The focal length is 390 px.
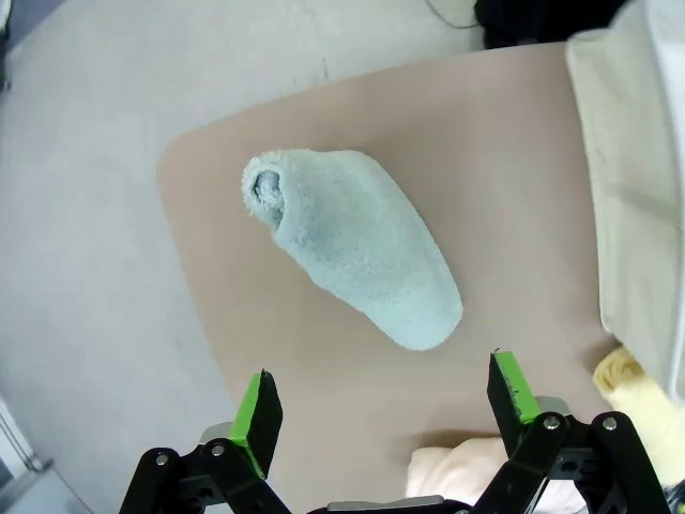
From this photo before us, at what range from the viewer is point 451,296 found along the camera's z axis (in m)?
0.320

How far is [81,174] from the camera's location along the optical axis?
1.398 meters

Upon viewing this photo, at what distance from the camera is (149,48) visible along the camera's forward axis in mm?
1184

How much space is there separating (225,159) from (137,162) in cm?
122.9

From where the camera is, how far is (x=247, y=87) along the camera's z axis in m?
1.177

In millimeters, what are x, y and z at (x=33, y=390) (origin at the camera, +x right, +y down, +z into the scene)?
(-2184, 918, 2018)

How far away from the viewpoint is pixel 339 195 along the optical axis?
0.575 feet

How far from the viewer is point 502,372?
113 millimetres

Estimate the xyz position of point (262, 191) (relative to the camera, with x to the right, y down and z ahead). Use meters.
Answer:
(-0.028, -0.025, 0.135)

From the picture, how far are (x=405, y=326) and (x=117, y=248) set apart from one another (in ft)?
5.097

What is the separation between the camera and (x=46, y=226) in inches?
60.20

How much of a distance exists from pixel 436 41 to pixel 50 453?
12.432 feet

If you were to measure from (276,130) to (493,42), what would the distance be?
3.255ft

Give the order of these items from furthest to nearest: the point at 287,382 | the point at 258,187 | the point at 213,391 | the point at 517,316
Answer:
the point at 213,391, the point at 287,382, the point at 517,316, the point at 258,187

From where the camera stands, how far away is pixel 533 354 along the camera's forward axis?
347 millimetres

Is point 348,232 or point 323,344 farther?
point 323,344

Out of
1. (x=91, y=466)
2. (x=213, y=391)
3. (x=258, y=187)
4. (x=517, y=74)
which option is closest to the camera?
(x=258, y=187)

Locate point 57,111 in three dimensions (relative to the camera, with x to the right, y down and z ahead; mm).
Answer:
(-1293, -679, 1333)

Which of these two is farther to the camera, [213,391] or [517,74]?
[213,391]

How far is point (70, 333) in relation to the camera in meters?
1.710

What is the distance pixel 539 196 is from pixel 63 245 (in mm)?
1951

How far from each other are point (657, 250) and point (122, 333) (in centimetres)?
191.6

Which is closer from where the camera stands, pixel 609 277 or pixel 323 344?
pixel 609 277
